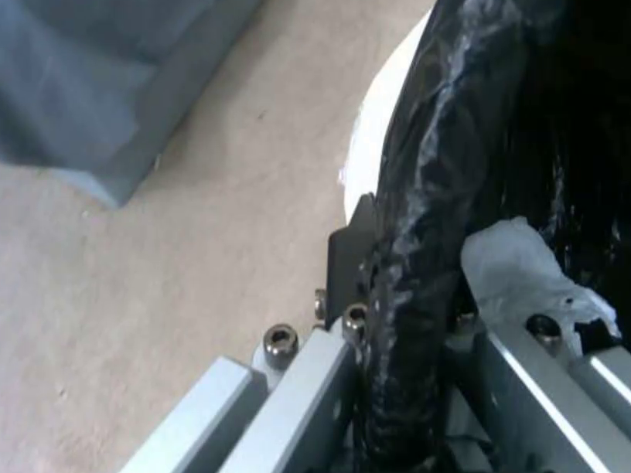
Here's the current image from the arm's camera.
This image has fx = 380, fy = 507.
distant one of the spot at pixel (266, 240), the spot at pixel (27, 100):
The spot at pixel (266, 240).
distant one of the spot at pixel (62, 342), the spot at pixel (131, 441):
The spot at pixel (62, 342).
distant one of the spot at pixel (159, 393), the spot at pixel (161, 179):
The spot at pixel (161, 179).
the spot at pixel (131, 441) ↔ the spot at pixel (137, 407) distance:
3 centimeters.
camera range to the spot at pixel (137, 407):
48 centimeters.
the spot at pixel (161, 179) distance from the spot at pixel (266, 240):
21 centimeters.
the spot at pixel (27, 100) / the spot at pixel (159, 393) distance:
28 centimeters.
